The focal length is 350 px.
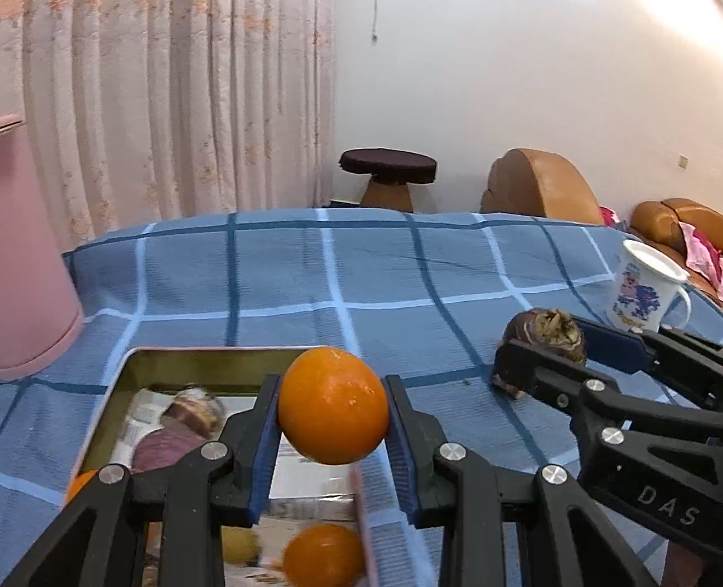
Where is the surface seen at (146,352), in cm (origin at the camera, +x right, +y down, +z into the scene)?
(-14.6, 4.1, 20.4)

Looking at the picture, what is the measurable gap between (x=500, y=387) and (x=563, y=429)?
0.215 feet

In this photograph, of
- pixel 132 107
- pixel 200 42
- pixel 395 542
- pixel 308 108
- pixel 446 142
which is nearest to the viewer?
pixel 395 542

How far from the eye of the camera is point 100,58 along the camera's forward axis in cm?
66.5

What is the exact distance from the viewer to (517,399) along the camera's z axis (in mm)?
252

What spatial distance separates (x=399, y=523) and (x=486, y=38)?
2.73 metres

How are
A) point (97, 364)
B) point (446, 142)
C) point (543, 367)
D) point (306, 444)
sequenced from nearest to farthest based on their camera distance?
point (306, 444) → point (543, 367) → point (97, 364) → point (446, 142)

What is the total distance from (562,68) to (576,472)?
2.74m

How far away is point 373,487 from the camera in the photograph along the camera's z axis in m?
0.19

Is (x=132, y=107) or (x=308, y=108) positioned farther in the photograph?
(x=308, y=108)

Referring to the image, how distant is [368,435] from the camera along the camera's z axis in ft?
0.31

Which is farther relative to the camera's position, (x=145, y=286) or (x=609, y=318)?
(x=609, y=318)

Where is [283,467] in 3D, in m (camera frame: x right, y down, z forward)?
(-0.046, 0.107, 0.191)

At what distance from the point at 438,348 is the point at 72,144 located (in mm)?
1020

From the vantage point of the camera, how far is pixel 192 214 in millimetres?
1289

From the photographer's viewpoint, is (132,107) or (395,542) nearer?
(395,542)

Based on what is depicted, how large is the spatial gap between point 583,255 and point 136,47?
131.3cm

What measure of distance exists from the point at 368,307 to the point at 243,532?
0.24 metres

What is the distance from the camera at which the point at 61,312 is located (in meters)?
0.24

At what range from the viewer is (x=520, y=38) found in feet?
5.91

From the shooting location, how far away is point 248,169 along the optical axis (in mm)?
1592

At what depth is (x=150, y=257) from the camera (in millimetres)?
326

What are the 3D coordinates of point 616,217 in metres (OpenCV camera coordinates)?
(1.577, -0.459, 1.683)
